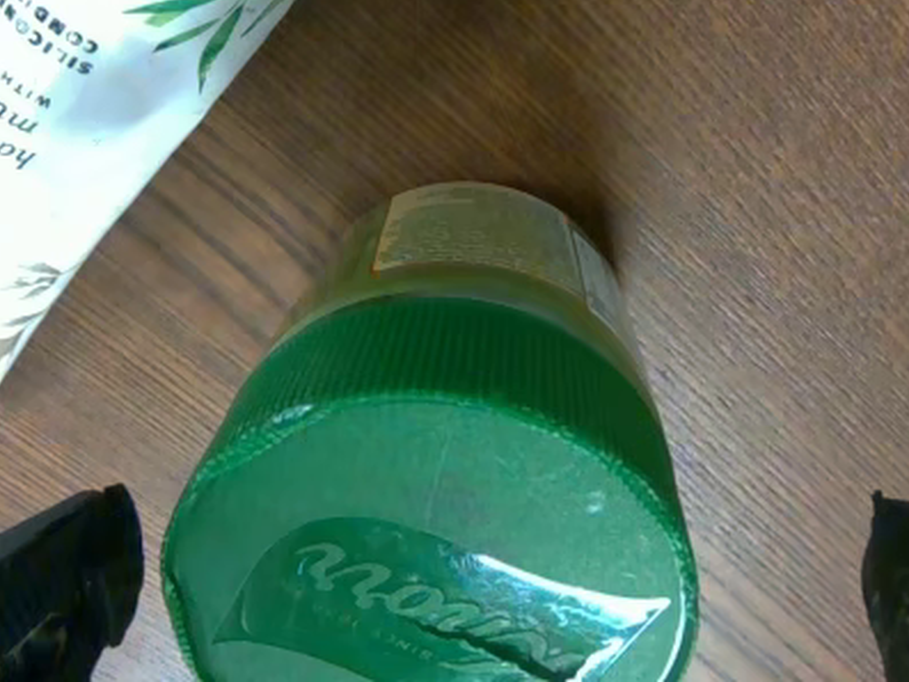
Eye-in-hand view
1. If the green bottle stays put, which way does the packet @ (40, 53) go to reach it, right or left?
right
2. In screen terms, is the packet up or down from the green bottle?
up
